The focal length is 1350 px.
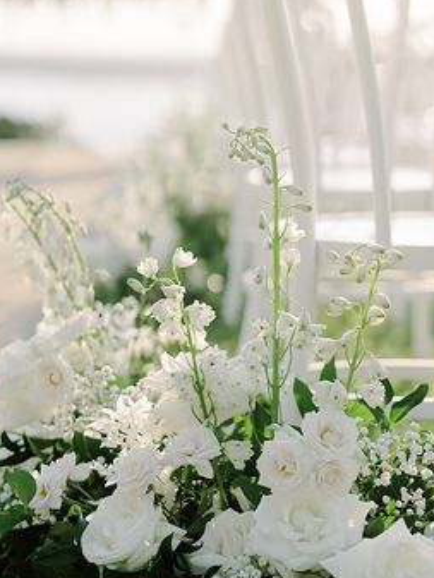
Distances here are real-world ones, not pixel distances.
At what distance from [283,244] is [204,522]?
0.42 m

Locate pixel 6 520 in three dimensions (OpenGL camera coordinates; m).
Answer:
(-0.29, -0.32, -1.86)

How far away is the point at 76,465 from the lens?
1.91 metres

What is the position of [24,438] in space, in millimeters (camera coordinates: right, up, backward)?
(-286, -222, -2013)

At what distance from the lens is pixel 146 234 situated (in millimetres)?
2150

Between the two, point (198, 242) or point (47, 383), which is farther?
point (198, 242)

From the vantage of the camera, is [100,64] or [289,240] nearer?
[289,240]

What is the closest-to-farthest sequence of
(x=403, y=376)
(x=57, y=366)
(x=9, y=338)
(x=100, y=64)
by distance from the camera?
(x=57, y=366) → (x=403, y=376) → (x=9, y=338) → (x=100, y=64)

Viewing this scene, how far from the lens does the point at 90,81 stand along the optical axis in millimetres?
37412

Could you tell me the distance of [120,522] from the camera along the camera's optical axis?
1.72 meters

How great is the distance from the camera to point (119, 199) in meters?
5.03

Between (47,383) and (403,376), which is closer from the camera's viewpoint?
(47,383)

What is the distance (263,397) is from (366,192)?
52.3 inches

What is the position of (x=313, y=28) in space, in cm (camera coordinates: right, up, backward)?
(32, 87, -450)

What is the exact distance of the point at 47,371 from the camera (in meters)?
1.99

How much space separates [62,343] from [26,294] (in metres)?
3.10

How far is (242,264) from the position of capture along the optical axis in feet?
14.2

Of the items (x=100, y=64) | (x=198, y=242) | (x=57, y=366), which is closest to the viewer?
(x=57, y=366)

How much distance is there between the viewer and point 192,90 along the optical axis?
10217mm

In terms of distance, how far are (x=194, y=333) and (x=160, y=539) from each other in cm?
28

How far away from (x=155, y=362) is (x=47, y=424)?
50 cm

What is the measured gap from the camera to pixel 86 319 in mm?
2026

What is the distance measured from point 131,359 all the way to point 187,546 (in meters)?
0.82
